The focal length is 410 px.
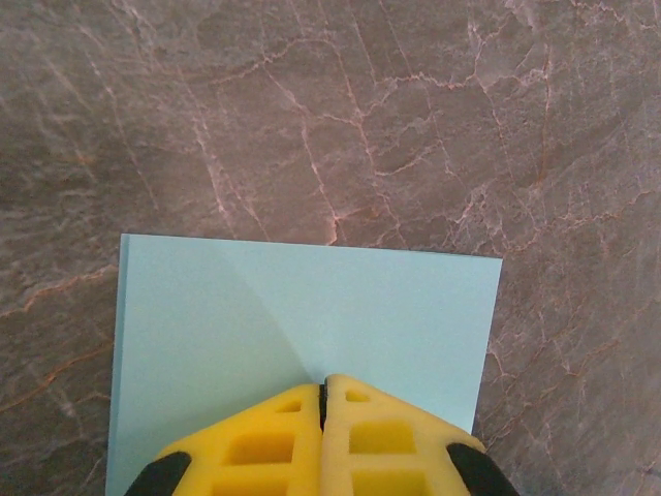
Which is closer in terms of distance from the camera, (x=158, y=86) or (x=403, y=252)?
(x=158, y=86)

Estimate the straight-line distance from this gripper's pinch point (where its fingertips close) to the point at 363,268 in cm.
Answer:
3.1

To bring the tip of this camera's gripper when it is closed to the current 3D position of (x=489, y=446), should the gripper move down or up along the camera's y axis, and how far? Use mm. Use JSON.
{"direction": "down", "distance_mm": 30}

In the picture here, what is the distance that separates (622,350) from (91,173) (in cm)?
20.5

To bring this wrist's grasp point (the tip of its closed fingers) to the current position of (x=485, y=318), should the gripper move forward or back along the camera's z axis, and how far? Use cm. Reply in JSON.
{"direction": "forward", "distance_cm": 2.7}

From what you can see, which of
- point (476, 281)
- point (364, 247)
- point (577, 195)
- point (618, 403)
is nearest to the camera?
point (364, 247)

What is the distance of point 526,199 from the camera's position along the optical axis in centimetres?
12.5

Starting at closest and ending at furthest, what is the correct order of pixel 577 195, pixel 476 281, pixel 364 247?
pixel 364 247 < pixel 476 281 < pixel 577 195

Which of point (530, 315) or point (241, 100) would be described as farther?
point (530, 315)

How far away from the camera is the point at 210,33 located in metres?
0.072

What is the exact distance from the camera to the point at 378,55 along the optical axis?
0.091 metres

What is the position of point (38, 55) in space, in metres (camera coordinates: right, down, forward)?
(-0.043, -0.029, 0.060)

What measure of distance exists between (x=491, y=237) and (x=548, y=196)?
0.100 feet

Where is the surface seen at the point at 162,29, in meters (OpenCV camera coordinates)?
(-0.028, -0.037, 0.068)

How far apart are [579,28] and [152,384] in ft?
0.517

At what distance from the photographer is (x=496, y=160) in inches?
4.56

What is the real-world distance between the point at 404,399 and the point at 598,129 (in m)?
0.116

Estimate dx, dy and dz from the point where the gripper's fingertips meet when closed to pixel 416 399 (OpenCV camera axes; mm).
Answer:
(24, 6, 17)

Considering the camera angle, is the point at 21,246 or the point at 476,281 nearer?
the point at 21,246

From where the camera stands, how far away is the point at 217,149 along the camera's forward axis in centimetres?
7.5

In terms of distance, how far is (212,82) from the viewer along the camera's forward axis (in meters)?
0.073

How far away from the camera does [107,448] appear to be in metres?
0.072

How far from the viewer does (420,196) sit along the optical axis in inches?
4.04

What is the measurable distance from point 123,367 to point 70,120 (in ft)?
0.139

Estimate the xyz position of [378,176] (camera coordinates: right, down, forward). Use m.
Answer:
(0.012, -0.017, 0.095)

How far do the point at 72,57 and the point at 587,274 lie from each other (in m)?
0.167

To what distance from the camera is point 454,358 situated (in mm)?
116
